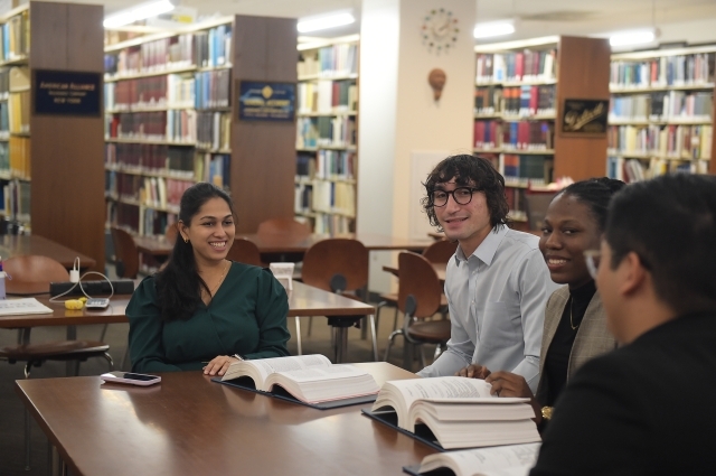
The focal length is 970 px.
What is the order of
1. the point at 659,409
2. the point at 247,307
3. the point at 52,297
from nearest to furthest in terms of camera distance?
the point at 659,409
the point at 247,307
the point at 52,297

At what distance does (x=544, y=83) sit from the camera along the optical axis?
9578mm

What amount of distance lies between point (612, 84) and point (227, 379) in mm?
9926

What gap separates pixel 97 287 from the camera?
4176 mm

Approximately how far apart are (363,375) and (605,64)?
7709mm

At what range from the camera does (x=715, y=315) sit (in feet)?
3.87

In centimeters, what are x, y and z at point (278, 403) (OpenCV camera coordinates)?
(-19, 40, 234)

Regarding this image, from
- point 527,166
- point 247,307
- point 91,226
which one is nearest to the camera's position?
point 247,307

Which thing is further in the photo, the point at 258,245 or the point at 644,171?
the point at 644,171

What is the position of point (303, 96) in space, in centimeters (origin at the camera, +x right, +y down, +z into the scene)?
(-57, -148, 1019)

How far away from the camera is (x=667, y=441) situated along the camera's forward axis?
111 centimetres

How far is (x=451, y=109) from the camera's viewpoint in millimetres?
8781

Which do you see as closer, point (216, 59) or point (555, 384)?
point (555, 384)

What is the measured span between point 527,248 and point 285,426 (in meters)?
0.97

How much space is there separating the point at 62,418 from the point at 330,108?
7809 mm

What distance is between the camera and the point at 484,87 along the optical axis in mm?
10211

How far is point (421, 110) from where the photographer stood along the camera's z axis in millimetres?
8680

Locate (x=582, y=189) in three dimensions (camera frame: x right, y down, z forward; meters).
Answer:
(0.53, -0.11, 2.27)

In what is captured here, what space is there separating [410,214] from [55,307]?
520 centimetres

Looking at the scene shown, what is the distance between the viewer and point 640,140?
11.3m

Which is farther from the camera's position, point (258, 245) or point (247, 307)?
point (258, 245)

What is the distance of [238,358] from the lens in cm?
278

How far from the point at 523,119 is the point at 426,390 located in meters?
8.12
